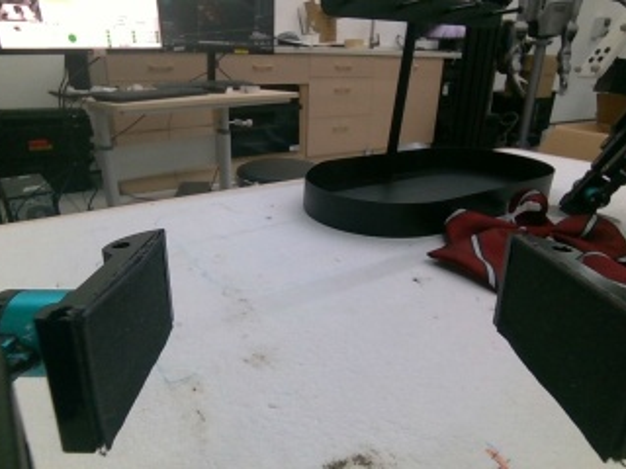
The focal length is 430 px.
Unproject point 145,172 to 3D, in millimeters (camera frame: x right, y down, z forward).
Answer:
(-763, -281, 1896)

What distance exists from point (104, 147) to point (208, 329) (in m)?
1.542

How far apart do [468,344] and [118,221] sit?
0.322 meters

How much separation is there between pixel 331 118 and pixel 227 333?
2.524 metres

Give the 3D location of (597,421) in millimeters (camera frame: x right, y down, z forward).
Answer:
(47, 31, 72)

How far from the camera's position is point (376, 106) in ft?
9.112

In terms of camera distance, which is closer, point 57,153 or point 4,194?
point 4,194

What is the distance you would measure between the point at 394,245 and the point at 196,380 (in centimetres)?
21.8

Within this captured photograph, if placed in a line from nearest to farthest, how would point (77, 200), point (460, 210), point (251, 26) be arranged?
point (460, 210), point (251, 26), point (77, 200)

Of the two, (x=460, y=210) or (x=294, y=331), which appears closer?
(x=294, y=331)

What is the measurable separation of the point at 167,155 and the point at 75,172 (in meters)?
0.564

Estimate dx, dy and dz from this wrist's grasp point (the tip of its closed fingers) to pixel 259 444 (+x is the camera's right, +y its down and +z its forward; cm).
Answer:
(-2.5, 7.5, 5.2)

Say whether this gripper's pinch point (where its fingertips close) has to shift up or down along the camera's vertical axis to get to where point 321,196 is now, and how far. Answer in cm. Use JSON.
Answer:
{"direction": "up", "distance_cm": 4.2}

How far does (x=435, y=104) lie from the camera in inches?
114.14

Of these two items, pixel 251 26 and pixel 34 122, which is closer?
pixel 251 26

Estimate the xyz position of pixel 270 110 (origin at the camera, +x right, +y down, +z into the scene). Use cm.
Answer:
(-25.6, -74.7, 254.4)

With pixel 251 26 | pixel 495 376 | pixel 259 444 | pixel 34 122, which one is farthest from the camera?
pixel 34 122

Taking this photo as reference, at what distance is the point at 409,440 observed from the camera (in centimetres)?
17.2

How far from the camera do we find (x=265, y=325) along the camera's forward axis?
0.244 metres

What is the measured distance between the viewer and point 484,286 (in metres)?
0.301

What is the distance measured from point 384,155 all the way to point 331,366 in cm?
36.9

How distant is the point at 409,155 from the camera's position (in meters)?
0.552

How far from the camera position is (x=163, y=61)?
6.310 ft

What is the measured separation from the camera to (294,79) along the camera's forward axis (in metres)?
2.419

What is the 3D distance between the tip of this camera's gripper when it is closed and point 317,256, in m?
0.225

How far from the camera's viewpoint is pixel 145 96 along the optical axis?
4.282 feet

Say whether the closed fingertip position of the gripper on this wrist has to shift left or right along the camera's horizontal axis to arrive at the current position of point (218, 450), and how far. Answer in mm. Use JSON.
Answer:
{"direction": "left", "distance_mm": 41}
